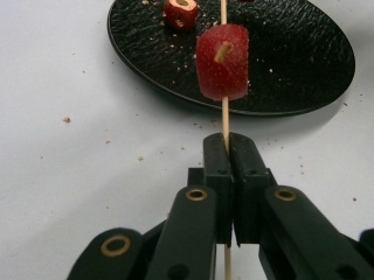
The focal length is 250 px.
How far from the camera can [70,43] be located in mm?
215

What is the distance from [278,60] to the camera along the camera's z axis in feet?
0.700

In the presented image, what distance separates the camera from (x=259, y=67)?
0.673 feet

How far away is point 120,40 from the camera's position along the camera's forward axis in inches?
7.38

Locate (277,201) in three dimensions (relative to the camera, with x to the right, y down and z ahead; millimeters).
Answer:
(24, 16, 67)

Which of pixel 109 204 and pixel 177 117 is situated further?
pixel 177 117

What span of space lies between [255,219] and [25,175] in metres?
0.129

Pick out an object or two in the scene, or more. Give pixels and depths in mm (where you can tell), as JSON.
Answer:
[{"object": "skewer", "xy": [223, 119]}, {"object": "black plate", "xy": [313, 64], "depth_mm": 208}]

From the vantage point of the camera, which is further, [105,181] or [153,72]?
[153,72]

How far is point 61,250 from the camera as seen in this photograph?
12.4 centimetres

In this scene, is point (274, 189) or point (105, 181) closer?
point (274, 189)

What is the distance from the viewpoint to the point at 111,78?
0.639 feet

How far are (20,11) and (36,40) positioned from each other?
0.159ft

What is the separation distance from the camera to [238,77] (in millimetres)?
96

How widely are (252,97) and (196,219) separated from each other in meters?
0.130

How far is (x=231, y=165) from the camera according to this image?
0.091 m

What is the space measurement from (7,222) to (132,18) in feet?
0.562

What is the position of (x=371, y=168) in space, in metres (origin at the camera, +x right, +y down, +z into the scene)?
(0.127, 0.020, 0.167)
